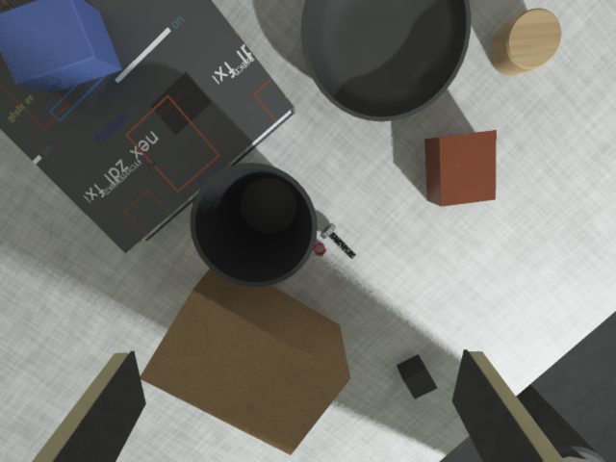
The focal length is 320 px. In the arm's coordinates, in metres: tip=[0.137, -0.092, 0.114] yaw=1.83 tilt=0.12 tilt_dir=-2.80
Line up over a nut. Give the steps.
Nut: pixel (320, 253)
Where the gripper would land: (303, 236)
Offset right in the picture ≈ 0.014 m
Offset up in the picture ≈ -0.014 m
Picture right, in the arm's axes = (cos(yaw), sin(yaw)) = (cos(1.83), sin(1.83)) = (-0.256, 0.967)
Picture up, in the arm's axes = (-sin(yaw), cos(yaw)) = (-0.967, -0.256)
Move = offset right × picture right + offset up × picture up = 0.014 × (-0.256, 0.967) + (-0.014) × (-0.967, -0.256) = (0.010, 0.017) m
New position = tip + move = (0.137, -0.092) + (0.010, 0.017) = (0.147, -0.075) m
Distance to move = √(0.010² + 0.017²) = 0.01972 m
Lined up before moving (within 0.02 m)? 0.01972 < 0.02, so yes
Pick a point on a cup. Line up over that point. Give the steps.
Cup: pixel (253, 224)
Where the gripper would land: (303, 236)
Offset right in the picture ≈ -0.041 m
Offset up in the picture ≈ 0.011 m
Picture right, in the arm's axes = (cos(yaw), sin(yaw)) = (cos(1.83), sin(1.83)) = (-0.256, 0.967)
Picture up, in the arm's axes = (-sin(yaw), cos(yaw)) = (-0.967, -0.256)
Move = offset right × picture right + offset up × picture up = -0.041 × (-0.256, 0.967) + 0.011 × (-0.967, -0.256) = (0.000, -0.042) m
New position = tip + move = (0.137, -0.092) + (0.000, -0.042) = (0.137, -0.134) m
Distance to move = √(0.000² + (-0.042)²) = 0.042 m
Lined up before moving (within 0.02 m)? 0.042 ≥ 0.02, so no
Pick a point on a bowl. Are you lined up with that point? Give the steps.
Bowl: pixel (384, 53)
Where the gripper would land: (303, 236)
Offset right in the picture ≈ 0.058 m
Offset up in the picture ≈ 0.139 m
Picture right, in the arm's axes = (cos(yaw), sin(yaw)) = (cos(1.83), sin(1.83)) = (-0.256, 0.967)
Picture up, in the arm's axes = (-sin(yaw), cos(yaw)) = (-0.967, -0.256)
Move = offset right × picture right + offset up × picture up = 0.058 × (-0.256, 0.967) + 0.139 × (-0.967, -0.256) = (-0.149, 0.021) m
New position = tip + move = (0.137, -0.092) + (-0.149, 0.021) = (-0.012, -0.071) m
Distance to move = √((-0.149)² + 0.021²) = 0.150 m
Lined up (within 0.02 m)? 0.150 ≥ 0.02, so no
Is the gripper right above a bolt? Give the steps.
Bolt: pixel (337, 240)
Where the gripper would land: (303, 236)
Offset right in the picture ≈ 0.028 m
Offset up in the picture ≈ -0.001 m
Picture right, in the arm's axes = (cos(yaw), sin(yaw)) = (cos(1.83), sin(1.83)) = (-0.256, 0.967)
Picture up, in the arm's axes = (-sin(yaw), cos(yaw)) = (-0.967, -0.256)
Move = offset right × picture right + offset up × picture up = 0.028 × (-0.256, 0.967) + (-0.001) × (-0.967, -0.256) = (-0.006, 0.027) m
New position = tip + move = (0.137, -0.092) + (-0.006, 0.027) = (0.131, -0.065) m
Distance to move = √((-0.006)² + 0.027²) = 0.028 m
Lined up (within 0.02 m)? 0.028 ≥ 0.02, so no
